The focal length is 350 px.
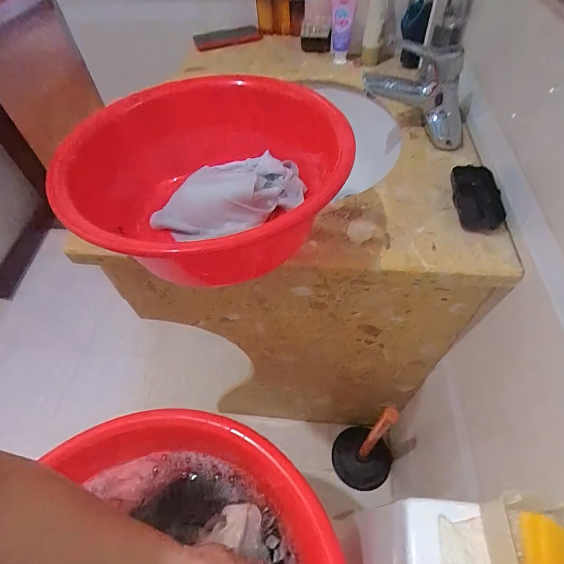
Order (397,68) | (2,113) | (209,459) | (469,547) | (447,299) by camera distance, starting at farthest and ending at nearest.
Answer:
(2,113) → (397,68) → (209,459) → (447,299) → (469,547)

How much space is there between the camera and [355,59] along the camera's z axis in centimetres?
81.1

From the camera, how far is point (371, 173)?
0.762m

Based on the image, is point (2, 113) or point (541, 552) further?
point (2, 113)

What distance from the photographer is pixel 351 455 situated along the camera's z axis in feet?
3.308

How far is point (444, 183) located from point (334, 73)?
492 mm

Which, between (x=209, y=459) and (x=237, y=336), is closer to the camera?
(x=209, y=459)

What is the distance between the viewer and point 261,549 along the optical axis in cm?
49.8

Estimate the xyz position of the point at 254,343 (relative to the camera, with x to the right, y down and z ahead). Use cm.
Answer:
(-5.4, 12.0, 68.0)

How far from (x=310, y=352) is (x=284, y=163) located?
364mm

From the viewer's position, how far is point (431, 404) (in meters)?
0.730

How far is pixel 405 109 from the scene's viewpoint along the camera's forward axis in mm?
608

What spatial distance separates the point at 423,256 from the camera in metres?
0.428

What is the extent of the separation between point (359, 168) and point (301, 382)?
0.502 metres

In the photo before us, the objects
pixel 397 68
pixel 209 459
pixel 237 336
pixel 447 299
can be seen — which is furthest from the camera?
pixel 397 68

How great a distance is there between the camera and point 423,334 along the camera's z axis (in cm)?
58.6

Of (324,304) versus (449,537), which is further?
(324,304)

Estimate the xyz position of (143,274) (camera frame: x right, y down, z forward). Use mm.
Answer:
(-206, -11, 519)

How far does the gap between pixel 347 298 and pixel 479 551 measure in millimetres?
310

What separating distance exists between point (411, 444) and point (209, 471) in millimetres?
482

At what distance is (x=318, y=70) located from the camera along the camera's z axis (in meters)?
0.855

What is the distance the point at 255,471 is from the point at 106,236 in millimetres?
434

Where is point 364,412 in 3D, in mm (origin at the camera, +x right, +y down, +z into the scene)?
(219, 346, 926)
